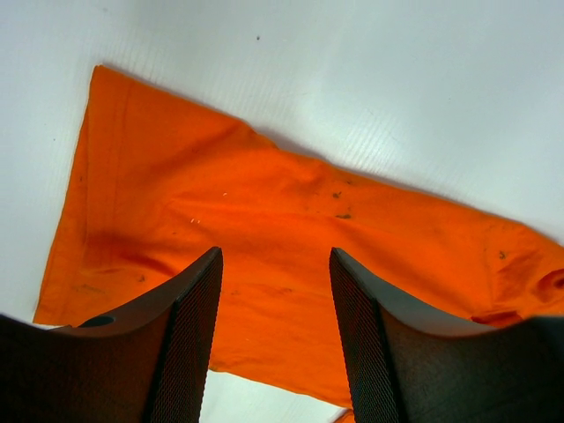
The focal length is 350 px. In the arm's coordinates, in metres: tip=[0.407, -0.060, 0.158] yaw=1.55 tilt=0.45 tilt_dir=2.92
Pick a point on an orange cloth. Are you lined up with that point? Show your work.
Orange cloth: pixel (174, 180)
Spot straight below the gripper: (259, 165)
Gap right in the picture ≈ -0.067 m
Gap up in the picture ≈ -0.012 m
Picture right, in the arm's axes = (cos(yaw), sin(yaw)) = (cos(1.55), sin(1.55)) = (0.021, 1.000)
Picture up, in the arm's axes = (-sin(yaw), cos(yaw)) = (-1.000, 0.021)
Move = gap right · picture right + gap up · picture up = -0.067 · (0.021, 1.000) + (-0.012) · (-1.000, 0.021) = (0.011, -0.067) m
Goal = tip + move = (0.407, -0.060) + (0.011, -0.067) = (0.418, -0.127) m
Distance to move = √(0.011² + (-0.067)²) = 0.068 m
Lined up (within 0.02 m)? 0.068 ≥ 0.02, so no
